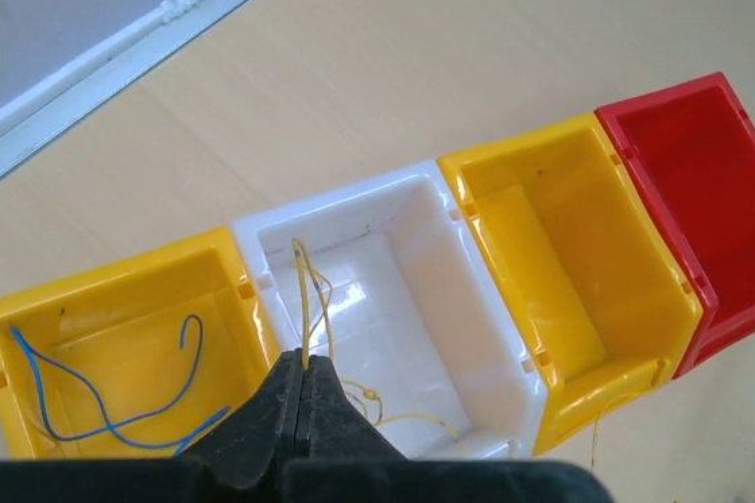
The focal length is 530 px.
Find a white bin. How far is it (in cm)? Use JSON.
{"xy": [424, 328], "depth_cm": 34.5}
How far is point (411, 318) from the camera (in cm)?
34.5
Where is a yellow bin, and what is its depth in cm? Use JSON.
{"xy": [600, 298], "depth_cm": 35.9}
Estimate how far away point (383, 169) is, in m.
0.373
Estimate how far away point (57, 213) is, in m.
0.314
